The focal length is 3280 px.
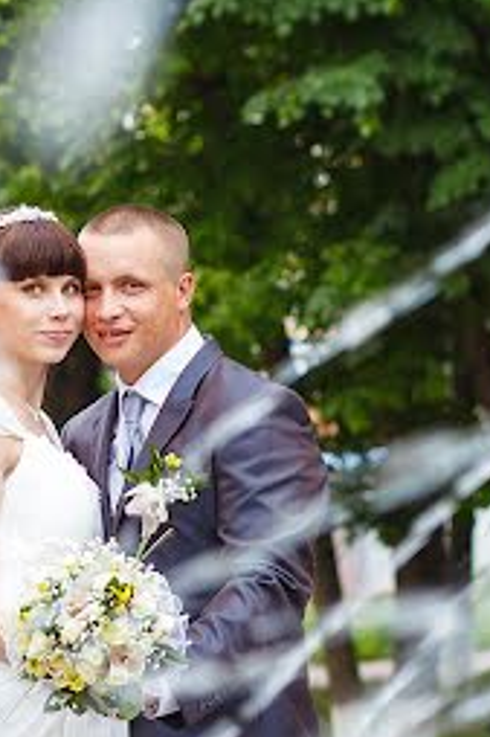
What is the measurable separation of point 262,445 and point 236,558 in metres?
0.20

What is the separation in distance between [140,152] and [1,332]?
48.0 feet

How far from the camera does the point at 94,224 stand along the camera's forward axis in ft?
17.5

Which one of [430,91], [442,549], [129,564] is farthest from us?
[442,549]

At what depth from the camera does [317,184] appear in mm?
19993

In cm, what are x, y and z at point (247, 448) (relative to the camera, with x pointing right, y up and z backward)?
(0, -13, -530)

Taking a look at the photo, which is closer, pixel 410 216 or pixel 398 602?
pixel 410 216

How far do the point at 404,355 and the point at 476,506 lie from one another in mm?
1291

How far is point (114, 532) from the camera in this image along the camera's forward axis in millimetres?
5399

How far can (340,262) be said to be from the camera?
61.8 feet

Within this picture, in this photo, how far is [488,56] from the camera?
18.6m

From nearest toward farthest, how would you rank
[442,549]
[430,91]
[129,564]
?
[129,564] → [430,91] → [442,549]

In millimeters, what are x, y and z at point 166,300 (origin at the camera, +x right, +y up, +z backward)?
(-127, 110, -5326)

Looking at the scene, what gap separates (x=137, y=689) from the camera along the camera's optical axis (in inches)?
191

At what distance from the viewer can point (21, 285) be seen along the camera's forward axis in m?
5.23

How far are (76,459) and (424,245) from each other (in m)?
13.7

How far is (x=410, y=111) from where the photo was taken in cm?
1849

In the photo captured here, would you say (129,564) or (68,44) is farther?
(68,44)

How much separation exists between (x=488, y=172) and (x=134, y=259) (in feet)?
43.0

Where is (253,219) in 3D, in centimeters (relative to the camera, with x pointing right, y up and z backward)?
(5, 92, -2030)

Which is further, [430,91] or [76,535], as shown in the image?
[430,91]

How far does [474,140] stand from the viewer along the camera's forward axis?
1843 cm

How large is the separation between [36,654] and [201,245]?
1528cm
